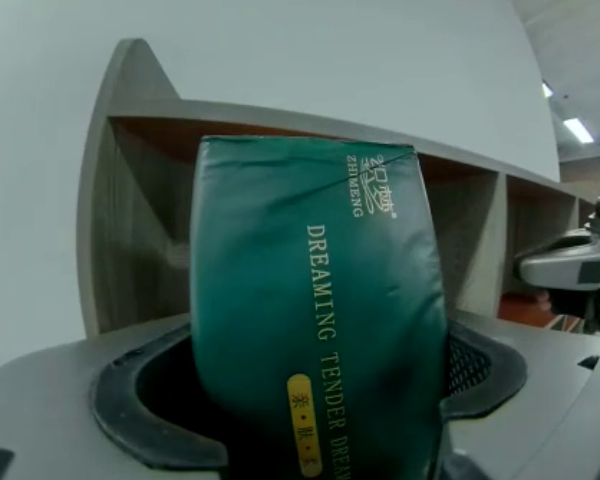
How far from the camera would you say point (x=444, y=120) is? 0.294 m
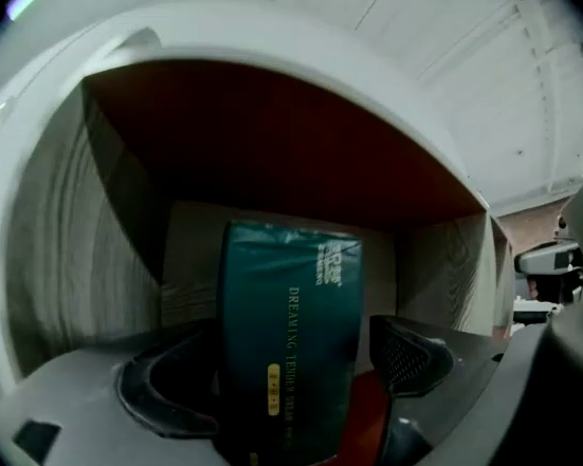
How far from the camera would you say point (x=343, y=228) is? 0.204 m
